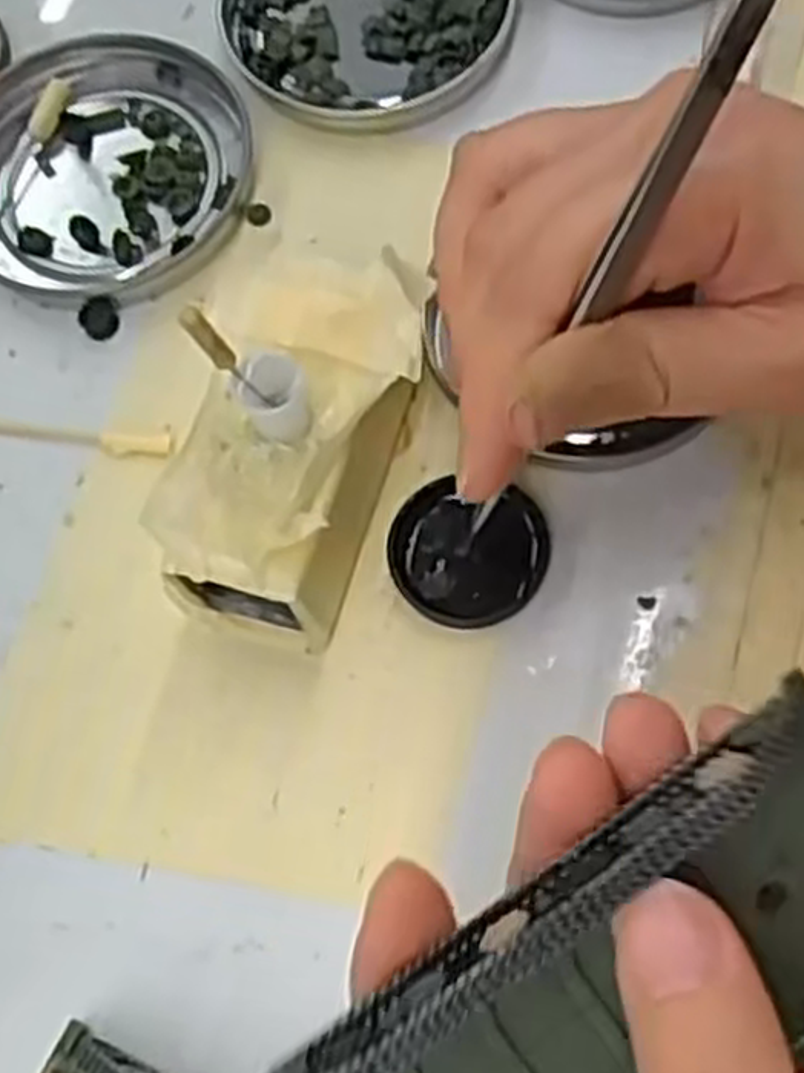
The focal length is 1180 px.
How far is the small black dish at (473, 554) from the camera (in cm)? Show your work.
Edge pixels: (386, 553), (551, 553)
True size ≈ 3.8 cm
Size in the image = 551 - 386 = 165 px
Depth = focal length × true size / size in the image = 1180 × 3.8 / 165 = 27.2 cm
